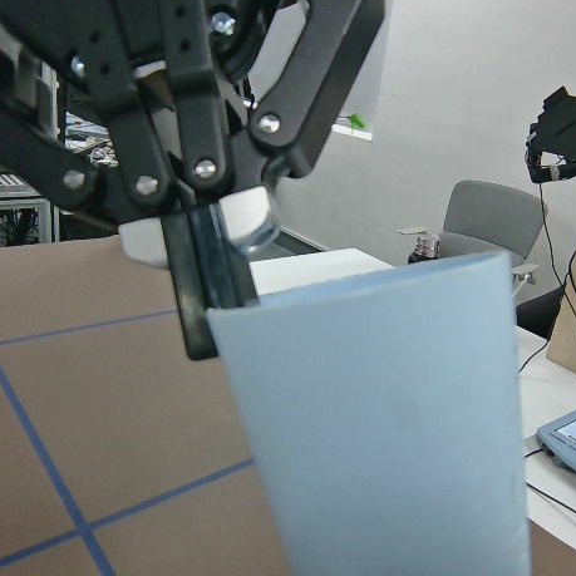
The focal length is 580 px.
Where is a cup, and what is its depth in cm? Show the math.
Position in the image: (379, 437)
Edges: (246, 430), (521, 412)
Size in the image = √((521 - 246)² + (430 - 412)²) = 276 px
Physical size ≈ 9.2 cm
Distance from the camera = focal length · physical size / size in the image = 580 · 9.2 / 276 = 19.3 cm
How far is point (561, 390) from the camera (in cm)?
115.5
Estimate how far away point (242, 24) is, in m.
0.186
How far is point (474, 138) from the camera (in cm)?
282.6
